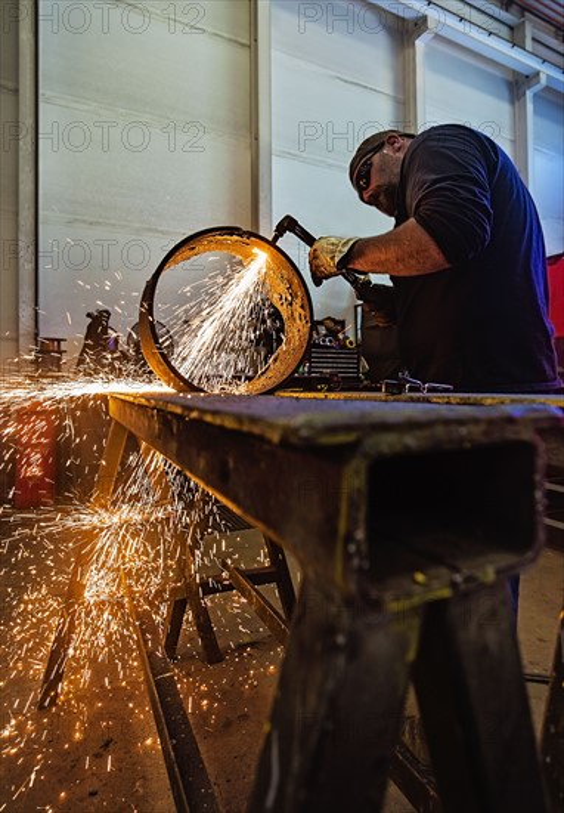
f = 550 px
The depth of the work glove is 1.32 meters.
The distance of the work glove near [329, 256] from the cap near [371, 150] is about 0.40 meters.
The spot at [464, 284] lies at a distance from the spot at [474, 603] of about 0.89 meters.
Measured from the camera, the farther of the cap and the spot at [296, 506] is the cap.
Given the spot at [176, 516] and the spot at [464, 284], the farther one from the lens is the spot at [176, 516].
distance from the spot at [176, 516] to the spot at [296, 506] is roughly 1.05 meters
